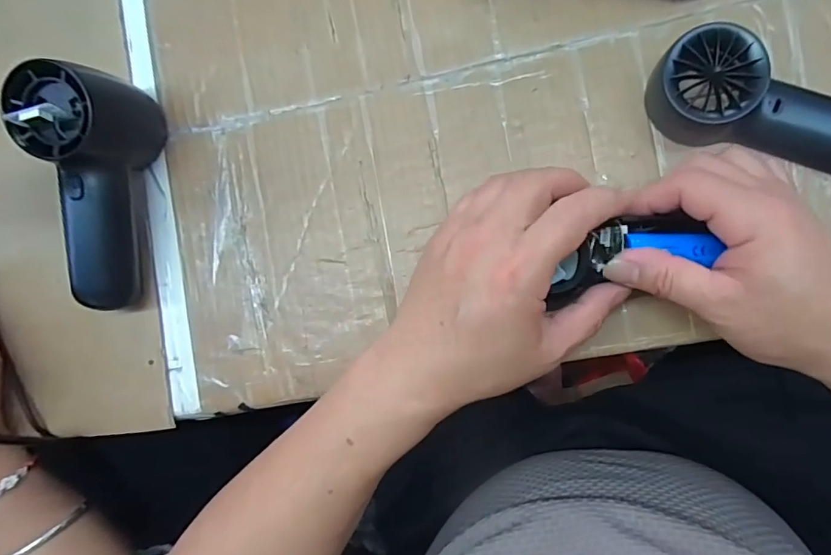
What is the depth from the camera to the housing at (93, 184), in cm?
30.2
